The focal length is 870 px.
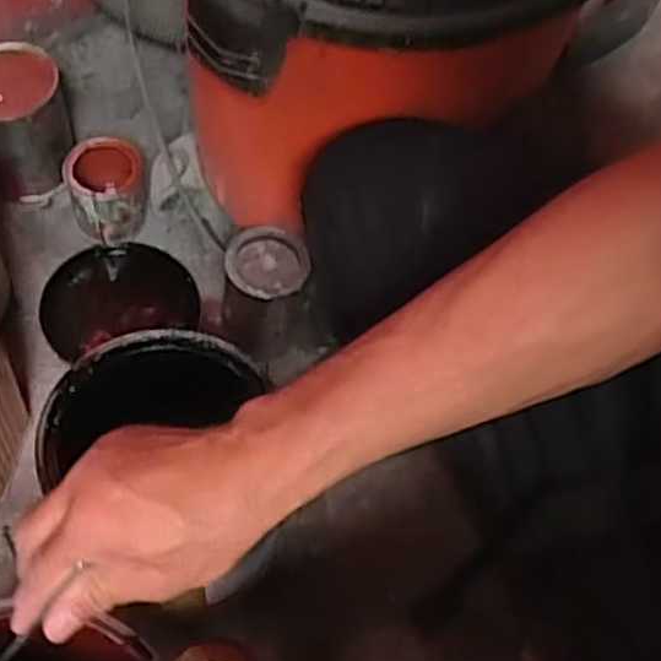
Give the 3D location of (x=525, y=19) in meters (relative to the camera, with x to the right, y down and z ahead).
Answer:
(0.111, -0.181, 0.585)

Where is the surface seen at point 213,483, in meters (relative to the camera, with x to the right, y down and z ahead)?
(-0.056, 0.074, 0.406)

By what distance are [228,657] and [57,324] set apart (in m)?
0.349

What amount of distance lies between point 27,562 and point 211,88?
398mm

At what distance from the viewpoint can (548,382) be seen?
41.1cm

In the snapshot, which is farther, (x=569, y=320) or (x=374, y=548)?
(x=374, y=548)

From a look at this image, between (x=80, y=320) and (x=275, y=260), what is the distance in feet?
0.651

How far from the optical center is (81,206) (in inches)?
32.40

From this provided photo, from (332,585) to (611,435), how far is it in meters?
0.342

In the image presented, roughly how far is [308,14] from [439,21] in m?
0.077

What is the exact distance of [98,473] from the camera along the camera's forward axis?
40.8 cm

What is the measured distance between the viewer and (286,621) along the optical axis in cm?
68.0

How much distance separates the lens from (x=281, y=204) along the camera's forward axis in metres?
0.732

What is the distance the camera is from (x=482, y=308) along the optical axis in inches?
15.65

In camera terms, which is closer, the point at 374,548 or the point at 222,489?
the point at 222,489

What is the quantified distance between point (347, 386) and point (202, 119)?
392 mm

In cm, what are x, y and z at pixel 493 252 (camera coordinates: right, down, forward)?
(7.0, -3.2, 41.5)

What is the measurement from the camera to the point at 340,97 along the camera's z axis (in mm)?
617

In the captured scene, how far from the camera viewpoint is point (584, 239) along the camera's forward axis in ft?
1.267

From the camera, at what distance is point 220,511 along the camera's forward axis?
0.402 m

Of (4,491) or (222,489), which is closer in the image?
(222,489)
